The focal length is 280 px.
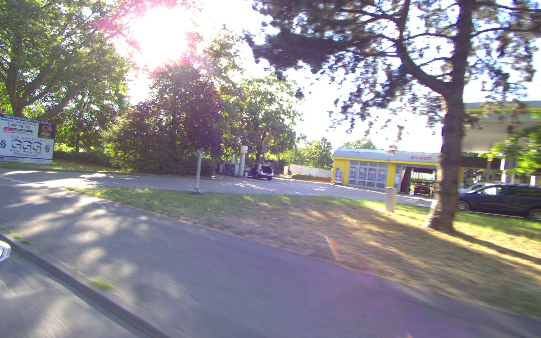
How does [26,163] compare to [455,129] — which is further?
[26,163]

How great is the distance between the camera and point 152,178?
18106 millimetres

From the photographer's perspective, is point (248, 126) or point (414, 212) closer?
point (414, 212)

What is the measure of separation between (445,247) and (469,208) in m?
8.16

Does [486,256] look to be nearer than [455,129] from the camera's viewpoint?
Yes

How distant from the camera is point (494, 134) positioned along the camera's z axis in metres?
18.1

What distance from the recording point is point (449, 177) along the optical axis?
7.68 m

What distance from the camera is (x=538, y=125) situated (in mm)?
7160

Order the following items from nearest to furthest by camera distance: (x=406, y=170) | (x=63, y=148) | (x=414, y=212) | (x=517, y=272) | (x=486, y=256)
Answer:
1. (x=517, y=272)
2. (x=486, y=256)
3. (x=414, y=212)
4. (x=406, y=170)
5. (x=63, y=148)

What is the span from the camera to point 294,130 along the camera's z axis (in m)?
40.5

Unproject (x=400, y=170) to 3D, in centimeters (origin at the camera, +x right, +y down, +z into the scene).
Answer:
(1353, -59, 2925)

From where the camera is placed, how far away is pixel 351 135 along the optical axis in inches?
385

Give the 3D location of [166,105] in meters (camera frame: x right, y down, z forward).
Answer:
(-7.16, -4.62, 18.82)

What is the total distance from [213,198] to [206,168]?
9.83m

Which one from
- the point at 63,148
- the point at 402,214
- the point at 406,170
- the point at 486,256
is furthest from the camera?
the point at 63,148

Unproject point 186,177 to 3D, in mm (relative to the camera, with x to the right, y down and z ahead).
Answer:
(-6011, 87, 19561)

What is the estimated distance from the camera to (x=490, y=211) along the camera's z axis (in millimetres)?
12390

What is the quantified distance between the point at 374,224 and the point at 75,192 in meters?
9.58

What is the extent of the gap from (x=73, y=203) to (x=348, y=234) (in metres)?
7.37

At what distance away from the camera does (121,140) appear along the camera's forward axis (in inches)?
696

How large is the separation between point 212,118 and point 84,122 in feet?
56.9

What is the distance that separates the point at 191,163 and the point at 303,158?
108ft

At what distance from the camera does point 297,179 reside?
121 feet
